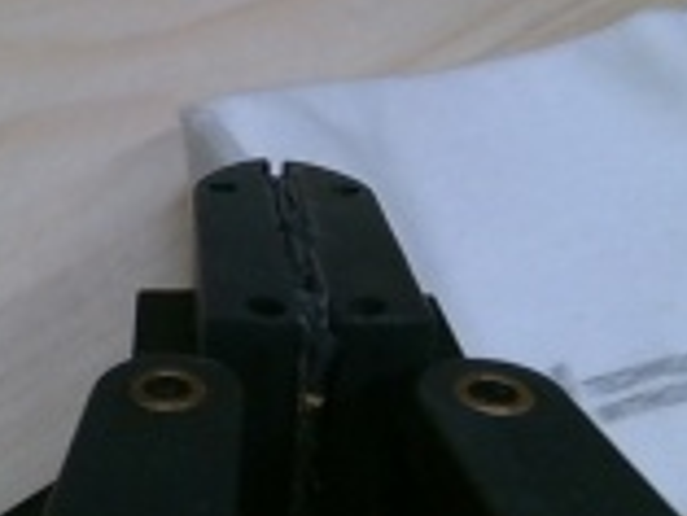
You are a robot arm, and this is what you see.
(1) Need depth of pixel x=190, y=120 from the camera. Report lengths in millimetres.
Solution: About 158 mm
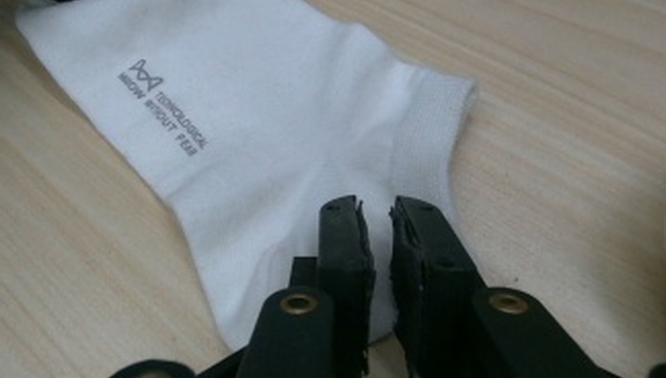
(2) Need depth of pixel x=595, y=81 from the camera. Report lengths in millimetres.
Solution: About 136 mm
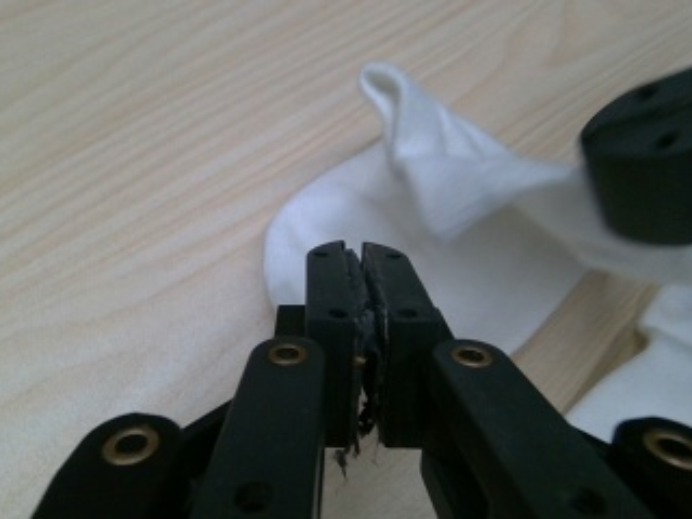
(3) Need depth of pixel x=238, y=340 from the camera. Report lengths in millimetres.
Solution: About 134 mm
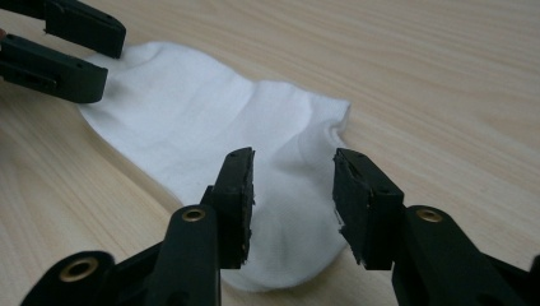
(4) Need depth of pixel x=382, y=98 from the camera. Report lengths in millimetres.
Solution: About 160 mm
